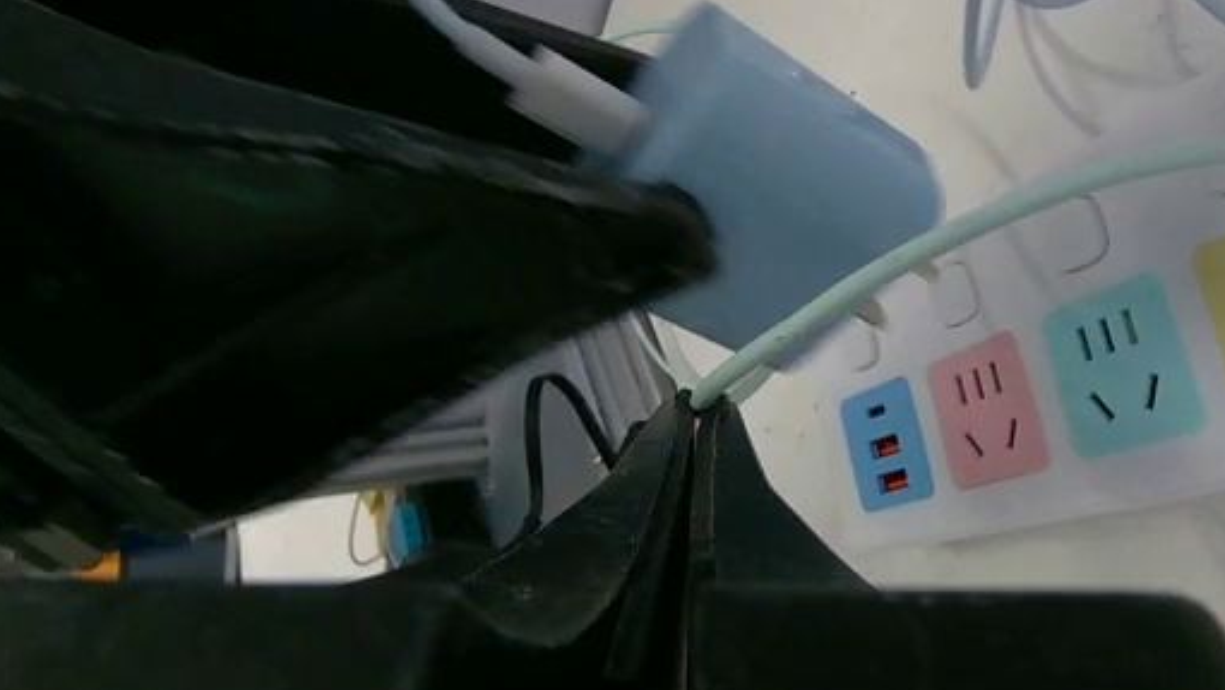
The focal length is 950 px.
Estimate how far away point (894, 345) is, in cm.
26.1
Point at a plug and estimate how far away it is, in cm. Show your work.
Position in the image: (808, 188)
Edges: (670, 318), (830, 86)
Size in the image = √((830 - 670)² + (318 - 86)²) = 282 px
True size ≈ 4.1 cm
Distance from the camera = focal length × true size / size in the image = 950 × 4.1 / 282 = 13.8 cm
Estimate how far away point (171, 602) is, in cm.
3.3
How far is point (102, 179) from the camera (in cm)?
10.9
